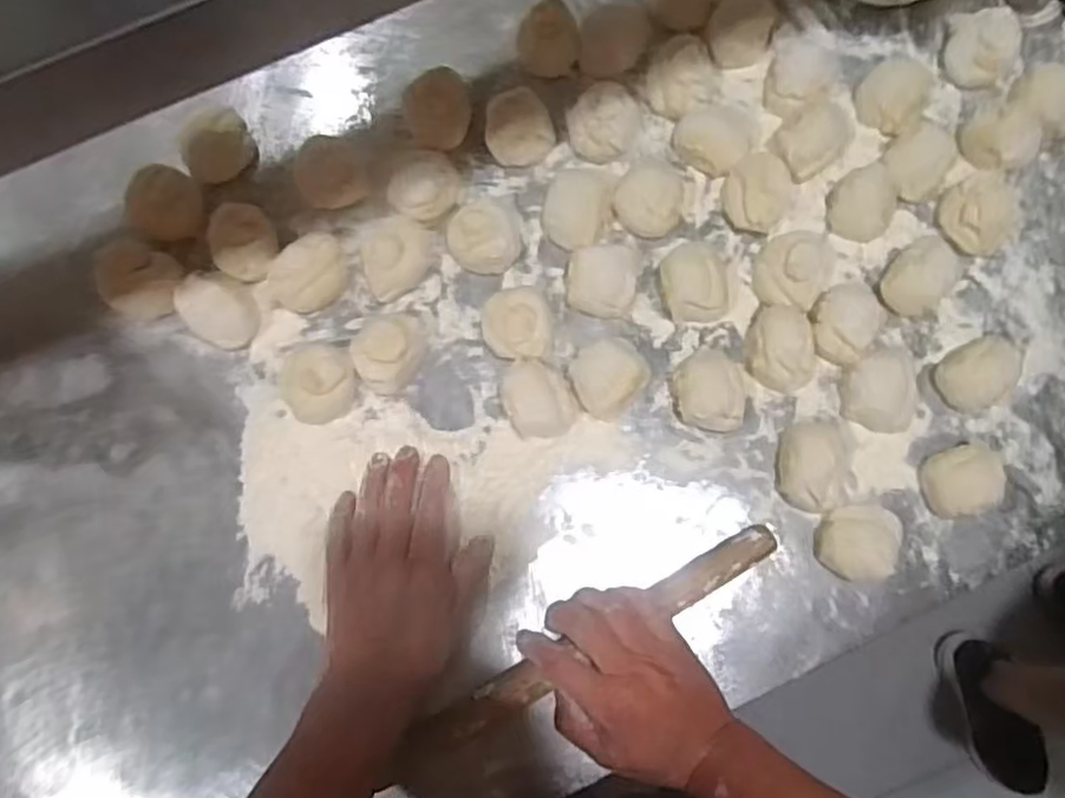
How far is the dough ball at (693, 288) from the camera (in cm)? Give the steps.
Opposite edges: (693, 242), (693, 324)
Physical span ~ 6.0 cm
Span in the image = 324 - 242 = 82 px
Focal length ~ 760 px
Distance = focal length * physical span / span in the image = 760 * 6.0 / 82 = 55.6 cm
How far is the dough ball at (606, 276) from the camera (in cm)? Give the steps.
Opposite edges: (602, 243), (602, 319)
Physical span ~ 5.6 cm
Span in the image = 319 - 243 = 76 px
Distance = focal length * physical span / span in the image = 760 * 5.6 / 76 = 56.0 cm
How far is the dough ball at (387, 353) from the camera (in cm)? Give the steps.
Opposite edges: (387, 313), (387, 394)
Physical span ~ 5.8 cm
Span in the image = 394 - 313 = 81 px
Distance = focal length * physical span / span in the image = 760 * 5.8 / 81 = 54.4 cm
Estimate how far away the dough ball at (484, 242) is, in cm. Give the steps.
Opposite edges: (445, 237), (522, 237)
Physical span ~ 5.7 cm
Span in the image = 522 - 445 = 77 px
Distance = focal length * physical span / span in the image = 760 * 5.7 / 77 = 56.3 cm
